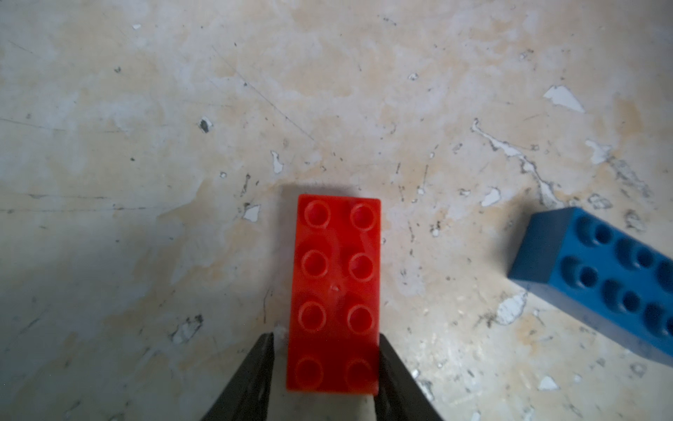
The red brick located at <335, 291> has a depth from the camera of 0.083 m.
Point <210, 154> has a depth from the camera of 0.110 m.
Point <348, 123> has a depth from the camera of 0.114 m.
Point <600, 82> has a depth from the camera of 0.121 m.
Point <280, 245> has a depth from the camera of 0.105 m.
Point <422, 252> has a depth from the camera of 0.105 m.
